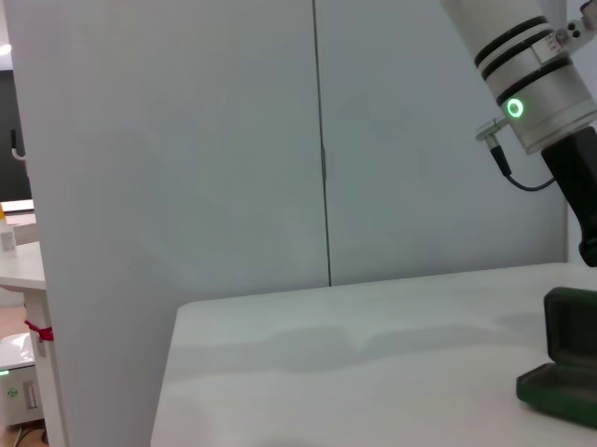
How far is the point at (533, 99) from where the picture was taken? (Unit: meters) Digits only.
0.441

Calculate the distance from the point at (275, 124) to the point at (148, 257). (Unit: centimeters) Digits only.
25.5

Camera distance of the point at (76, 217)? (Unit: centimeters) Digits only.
75.6

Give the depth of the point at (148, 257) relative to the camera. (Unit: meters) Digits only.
0.783

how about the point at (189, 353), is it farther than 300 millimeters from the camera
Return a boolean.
True

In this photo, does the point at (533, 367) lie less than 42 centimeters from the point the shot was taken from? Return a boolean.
False

